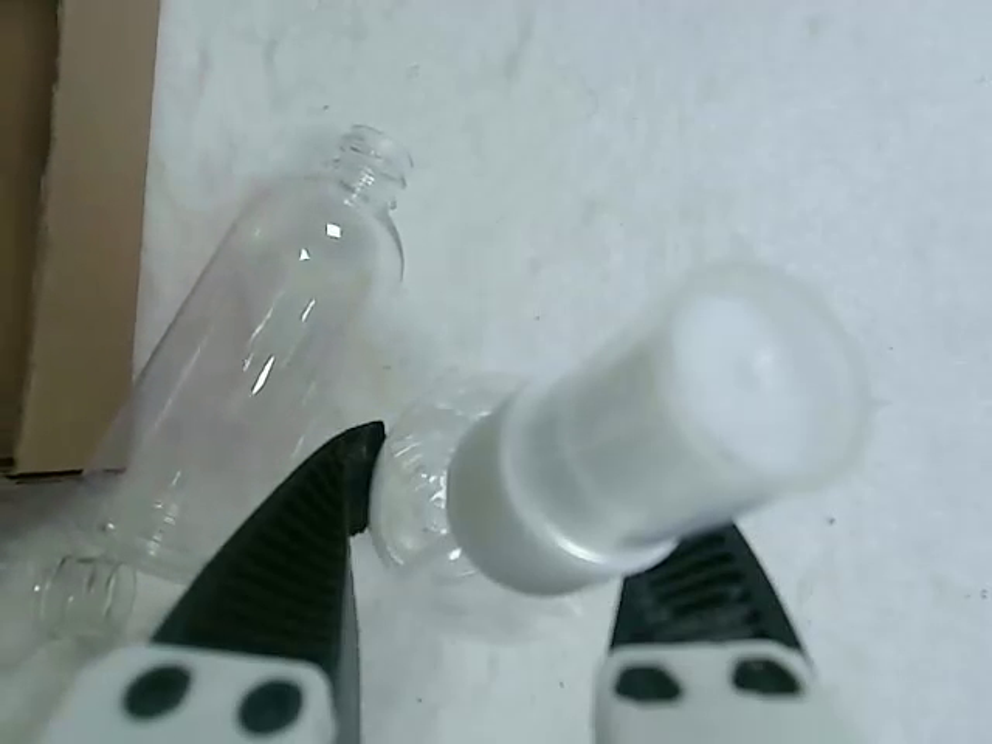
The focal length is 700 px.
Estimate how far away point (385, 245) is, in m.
0.202
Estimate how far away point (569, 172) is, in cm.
21.0
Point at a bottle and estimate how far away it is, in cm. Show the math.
Position in the image: (219, 422)
Edges: (136, 566), (395, 144)
Size in the image = sqrt((395 - 136)^2 + (566 - 144)^2) = 495 px
True size: about 13.6 cm
Depth = focal length * true size / size in the image = 700 * 13.6 / 495 = 19.2 cm
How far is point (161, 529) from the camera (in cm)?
18.4
